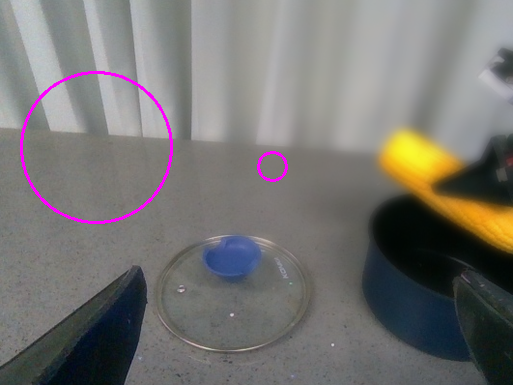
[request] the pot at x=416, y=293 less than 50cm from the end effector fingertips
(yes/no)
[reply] Yes
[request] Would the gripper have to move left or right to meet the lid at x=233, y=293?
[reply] Left
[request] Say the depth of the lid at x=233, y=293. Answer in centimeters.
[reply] Roughly 42.2cm
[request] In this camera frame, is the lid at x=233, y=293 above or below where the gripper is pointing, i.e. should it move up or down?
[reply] Down
